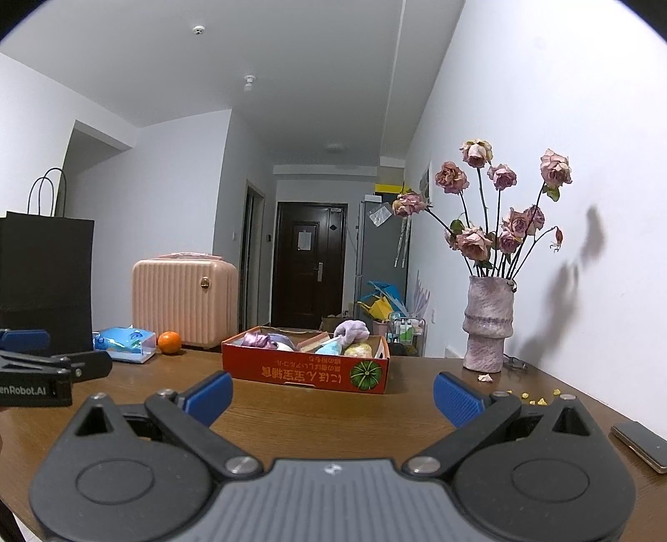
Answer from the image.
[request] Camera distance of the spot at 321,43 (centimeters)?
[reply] 173.2 cm
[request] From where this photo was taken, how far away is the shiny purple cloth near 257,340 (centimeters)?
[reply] 61.0 cm
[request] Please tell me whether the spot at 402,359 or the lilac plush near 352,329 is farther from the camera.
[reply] the spot at 402,359
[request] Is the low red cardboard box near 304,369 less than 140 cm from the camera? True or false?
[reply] true
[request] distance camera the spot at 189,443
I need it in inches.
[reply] 2.4 in
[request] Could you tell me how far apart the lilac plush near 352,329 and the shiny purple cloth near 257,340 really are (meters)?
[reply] 0.197 m
